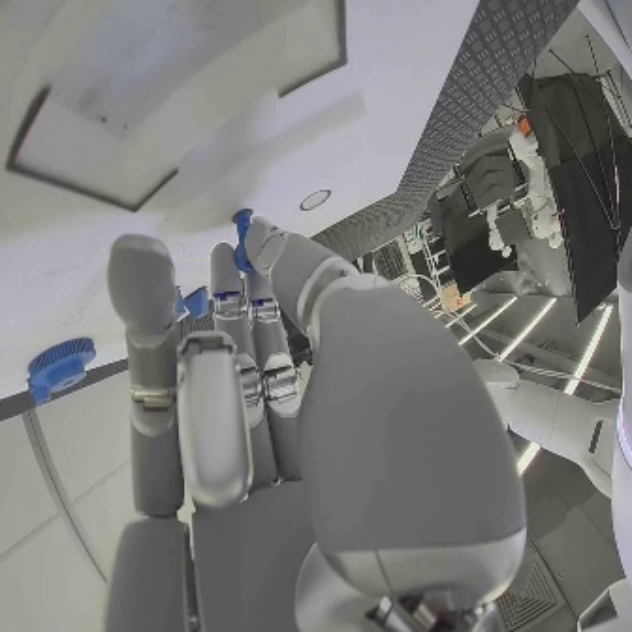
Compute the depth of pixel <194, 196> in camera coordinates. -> 93 millimeters.
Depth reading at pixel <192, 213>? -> 104 millimeters.
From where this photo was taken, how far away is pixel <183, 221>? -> 105 millimeters.
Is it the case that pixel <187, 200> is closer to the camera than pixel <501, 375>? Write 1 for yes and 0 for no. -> 1
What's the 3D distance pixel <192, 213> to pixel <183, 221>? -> 6 millimeters.
